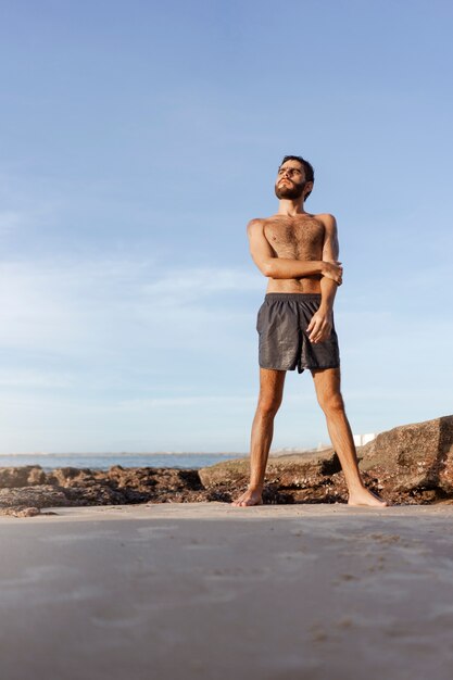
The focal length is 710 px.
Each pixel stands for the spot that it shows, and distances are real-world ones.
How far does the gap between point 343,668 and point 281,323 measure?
367 centimetres

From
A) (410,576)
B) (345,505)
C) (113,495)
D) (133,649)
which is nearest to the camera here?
(133,649)

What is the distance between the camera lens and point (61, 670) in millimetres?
1481

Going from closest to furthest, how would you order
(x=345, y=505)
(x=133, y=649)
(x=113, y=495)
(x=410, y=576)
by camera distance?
(x=133, y=649)
(x=410, y=576)
(x=345, y=505)
(x=113, y=495)

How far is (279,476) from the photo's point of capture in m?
6.95

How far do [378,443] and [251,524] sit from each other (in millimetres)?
4138

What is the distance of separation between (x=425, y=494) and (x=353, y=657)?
4.93 m

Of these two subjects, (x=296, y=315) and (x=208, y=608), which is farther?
(x=296, y=315)

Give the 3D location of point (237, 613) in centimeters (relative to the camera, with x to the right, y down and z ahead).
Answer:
(3, 69, 180)

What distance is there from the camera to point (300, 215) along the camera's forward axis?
536 cm

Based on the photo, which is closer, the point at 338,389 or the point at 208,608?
the point at 208,608

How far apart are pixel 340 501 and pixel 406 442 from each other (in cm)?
86

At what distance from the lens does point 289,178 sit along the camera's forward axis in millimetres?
5371

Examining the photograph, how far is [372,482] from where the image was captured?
658 centimetres

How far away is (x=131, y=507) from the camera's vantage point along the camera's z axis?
13.8 feet

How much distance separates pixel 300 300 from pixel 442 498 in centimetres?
240

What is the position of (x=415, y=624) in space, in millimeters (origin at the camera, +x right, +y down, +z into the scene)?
(467, 702, 1763)

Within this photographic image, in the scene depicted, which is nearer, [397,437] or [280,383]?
[280,383]

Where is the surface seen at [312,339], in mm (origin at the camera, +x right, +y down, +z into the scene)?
(596, -4, 4953)

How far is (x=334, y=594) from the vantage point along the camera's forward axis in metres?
1.97

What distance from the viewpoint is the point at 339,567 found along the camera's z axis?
7.36 ft

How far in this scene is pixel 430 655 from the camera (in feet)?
5.21

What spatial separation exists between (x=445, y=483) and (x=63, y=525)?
13.8 ft
